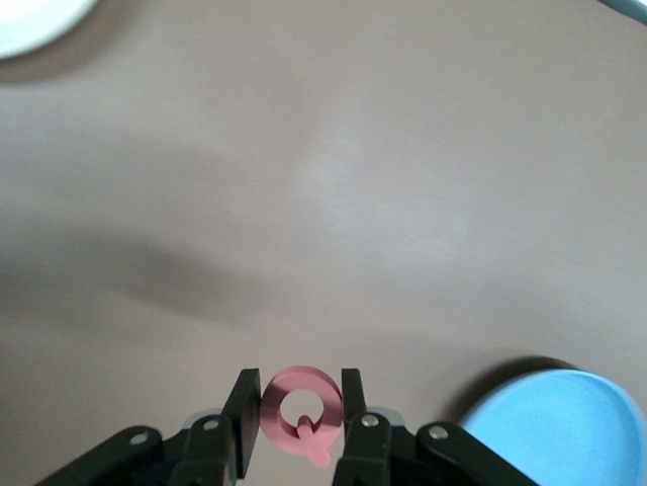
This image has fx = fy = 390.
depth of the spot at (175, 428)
Approx. 30.0 centimeters
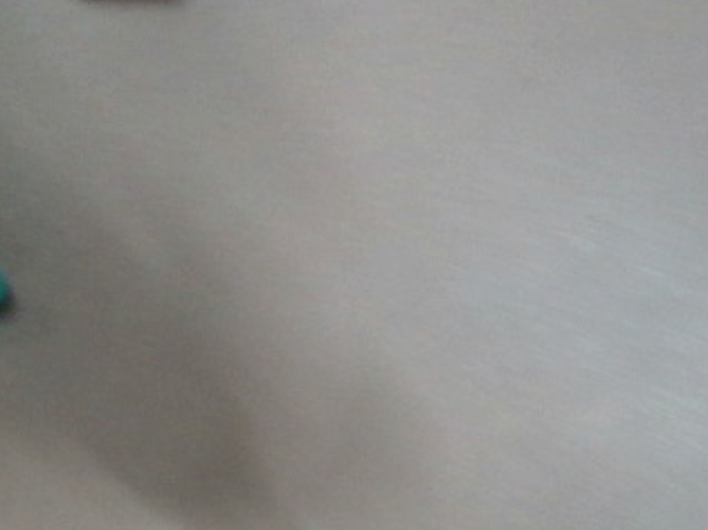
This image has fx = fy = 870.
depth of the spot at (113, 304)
Approx. 19.6 centimeters
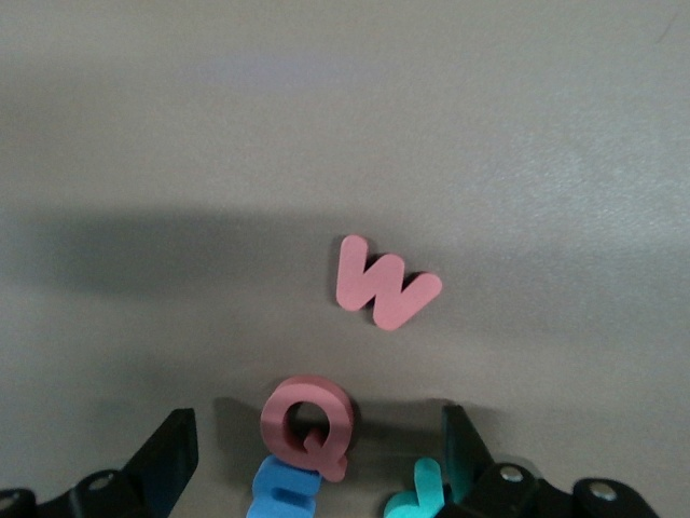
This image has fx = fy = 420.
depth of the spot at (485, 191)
Approx. 14.0 centimeters
